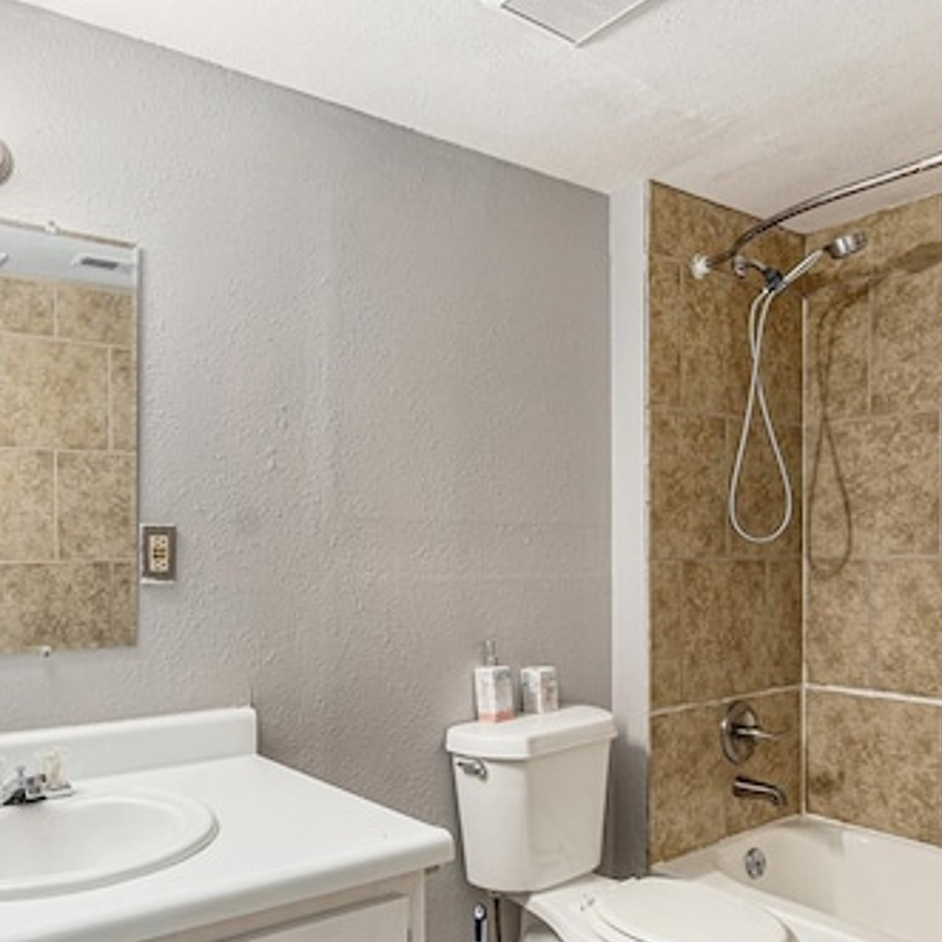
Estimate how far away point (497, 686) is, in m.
2.10
